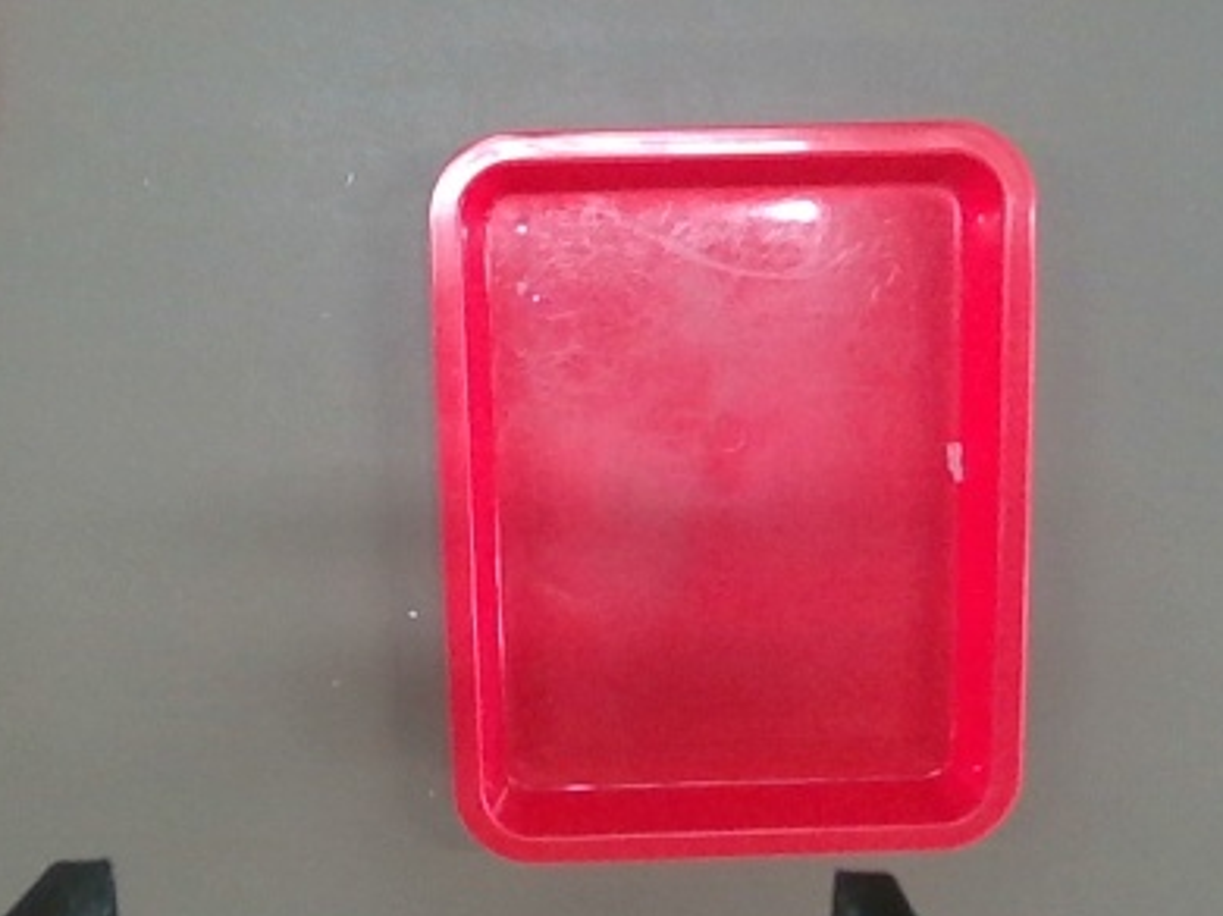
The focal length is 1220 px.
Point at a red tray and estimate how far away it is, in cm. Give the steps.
Position in the image: (735, 352)
Edges: (730, 132), (752, 850)
Size in pixels = √((752 - 730)² + (850 - 132)²) = 718 px
Real size ≈ 33.0 cm
Depth = focal length · real size / size in pixels = 1220 · 33.0 / 718 = 56.1 cm
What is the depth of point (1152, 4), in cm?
54.7
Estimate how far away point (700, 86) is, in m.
0.551
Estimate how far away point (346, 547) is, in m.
0.580
